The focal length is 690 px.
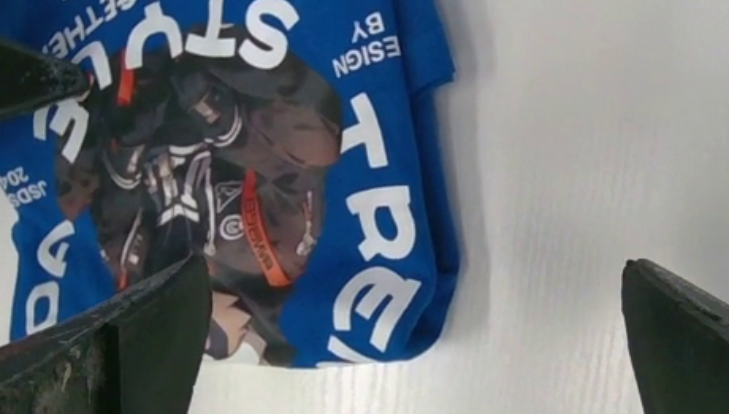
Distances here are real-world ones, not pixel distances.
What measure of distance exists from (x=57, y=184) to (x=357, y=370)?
182 millimetres

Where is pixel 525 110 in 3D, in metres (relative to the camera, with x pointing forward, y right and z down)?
(0.250, 0.060, -0.036)

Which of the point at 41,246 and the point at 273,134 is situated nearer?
the point at 273,134

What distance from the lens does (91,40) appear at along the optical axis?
0.336 m

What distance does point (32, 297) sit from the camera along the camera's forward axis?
37.1 cm

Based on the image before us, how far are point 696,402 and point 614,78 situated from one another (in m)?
0.153

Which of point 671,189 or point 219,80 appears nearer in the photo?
point 671,189

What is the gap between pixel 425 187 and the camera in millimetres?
259

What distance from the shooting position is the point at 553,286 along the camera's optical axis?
0.246m

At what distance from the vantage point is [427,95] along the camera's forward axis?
25.9 centimetres

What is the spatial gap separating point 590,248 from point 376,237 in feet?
0.256

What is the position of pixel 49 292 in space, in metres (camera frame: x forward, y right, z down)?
(0.361, -0.156, 0.043)

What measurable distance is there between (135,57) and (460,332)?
191mm

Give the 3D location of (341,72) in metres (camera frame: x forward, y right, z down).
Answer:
(0.259, -0.008, -0.051)

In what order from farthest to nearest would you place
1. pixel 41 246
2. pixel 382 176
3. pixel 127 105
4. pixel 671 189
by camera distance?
pixel 41 246 > pixel 127 105 > pixel 382 176 > pixel 671 189

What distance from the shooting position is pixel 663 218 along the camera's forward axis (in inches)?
8.86

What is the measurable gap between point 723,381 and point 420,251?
15.5cm

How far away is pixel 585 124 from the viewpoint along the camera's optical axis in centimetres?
23.8

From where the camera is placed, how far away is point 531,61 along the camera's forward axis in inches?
9.80

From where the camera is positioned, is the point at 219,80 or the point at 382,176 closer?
the point at 382,176

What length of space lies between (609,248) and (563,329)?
0.034 meters

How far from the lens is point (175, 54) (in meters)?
0.308

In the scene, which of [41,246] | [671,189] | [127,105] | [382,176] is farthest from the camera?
[41,246]
